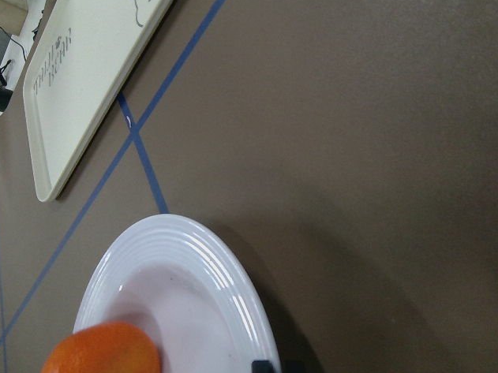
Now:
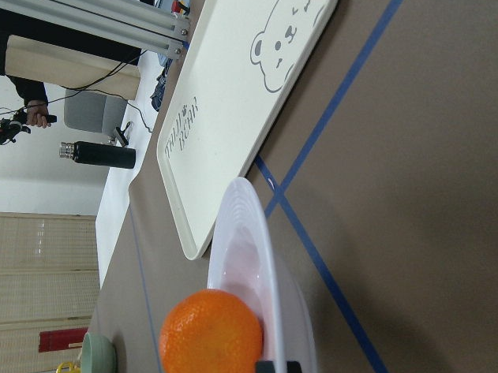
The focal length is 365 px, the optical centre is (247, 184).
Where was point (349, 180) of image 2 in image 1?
[194, 118]
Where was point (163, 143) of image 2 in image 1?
[32, 78]
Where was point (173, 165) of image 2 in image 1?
[39, 102]
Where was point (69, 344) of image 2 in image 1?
out of view
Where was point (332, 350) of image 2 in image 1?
hidden
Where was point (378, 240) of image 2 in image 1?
[210, 175]
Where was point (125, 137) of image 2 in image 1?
[3, 76]
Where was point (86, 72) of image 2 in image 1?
out of view
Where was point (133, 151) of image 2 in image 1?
[11, 92]
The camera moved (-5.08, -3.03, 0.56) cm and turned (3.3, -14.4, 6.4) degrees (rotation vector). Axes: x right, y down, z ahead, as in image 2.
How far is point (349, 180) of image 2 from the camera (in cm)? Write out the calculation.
Match in image 1: (194, 118)
Lens distortion: small
With the camera's turn undone = (194, 118) rotated by (-3.3, 14.4, -6.4) degrees = (280, 141)
Shift in x = 280 - 349 = -69 px
Pixels from centre = 280 - 247 = 33 px
Depth = (focal length × move right - pixels from centre × move ahead) / shift = (365 × (-5.08) - 33 × 0.56) / (-69) = (-1854.2 - 18.48) / (-69) = -1872.68 / (-69) = 27.1 cm
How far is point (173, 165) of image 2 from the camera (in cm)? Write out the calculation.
Match in image 1: (39, 102)
Lens distortion: small
With the camera's turn undone = (39, 102) rotated by (-3.3, 14.4, -6.4) degrees = (143, 147)
Shift in x = 143 - 173 = -30 px
Pixels from centre = 143 - 247 = -104 px
Depth = (focal length × move right - pixels from centre × move ahead) / shift = (365 × (-5.08) - (-104) × 0.56) / (-30) = (-1854.2 - (-58.24)) / (-30) = -1795.96 / (-30) = 59.9 cm
